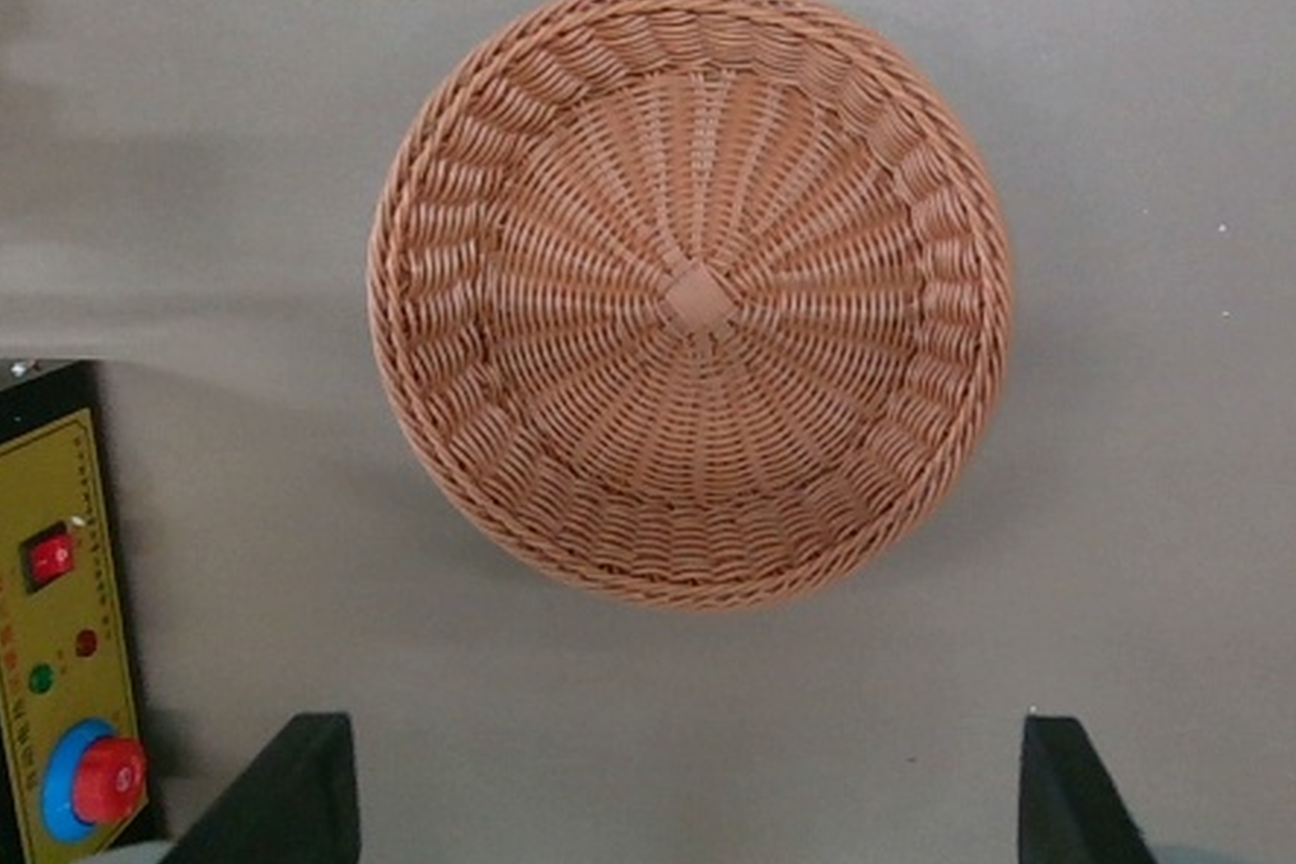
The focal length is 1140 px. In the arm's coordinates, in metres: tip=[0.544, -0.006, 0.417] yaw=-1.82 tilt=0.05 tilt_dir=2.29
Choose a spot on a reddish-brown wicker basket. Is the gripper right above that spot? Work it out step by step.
Reddish-brown wicker basket: pixel (693, 296)
Going straight down, the gripper lands at: (775, 308)
Error right in the picture: about -0.040 m
Error up in the picture: about 0.006 m
Picture right, in the arm's axes = (cos(yaw), sin(yaw)) = (cos(-1.82), sin(-1.82)) = (-0.247, -0.969)
Picture up, in the arm's axes = (-sin(yaw), cos(yaw)) = (0.969, -0.247)
Move = error right * picture right + error up * picture up = -0.040 * (-0.247, -0.969) + 0.006 * (0.969, -0.247) = (0.016, 0.037) m
New position = tip + move = (0.544, -0.006) + (0.016, 0.037) = (0.560, 0.031) m
Length of the move = sqrt(0.016^2 + 0.037^2) = 0.040 m
Lined up (within 0.02 m)? 0.040 >= 0.02, so no
